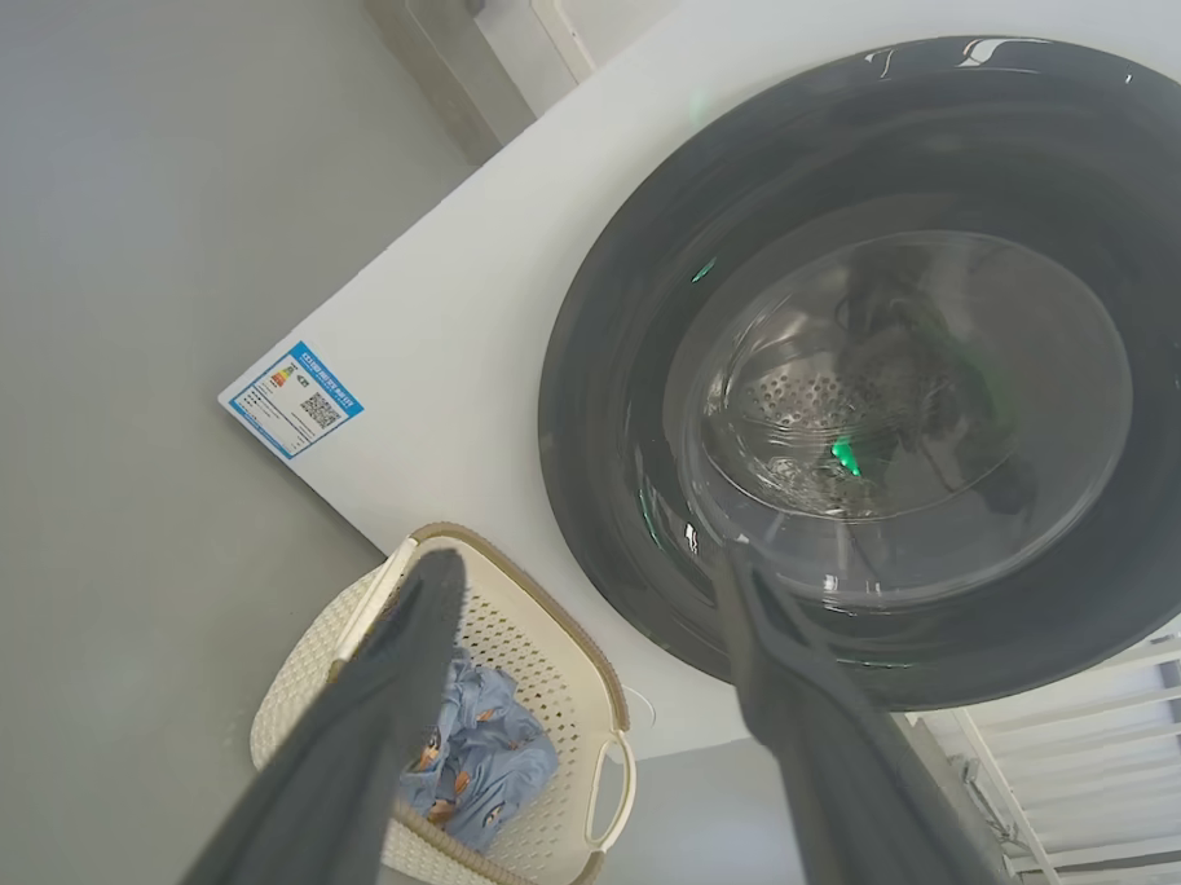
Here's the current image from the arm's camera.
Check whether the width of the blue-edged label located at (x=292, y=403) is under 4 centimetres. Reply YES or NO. NO.
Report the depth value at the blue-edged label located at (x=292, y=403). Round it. Approximately 51 centimetres.
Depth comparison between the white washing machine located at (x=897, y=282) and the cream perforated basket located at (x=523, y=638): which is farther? The cream perforated basket.
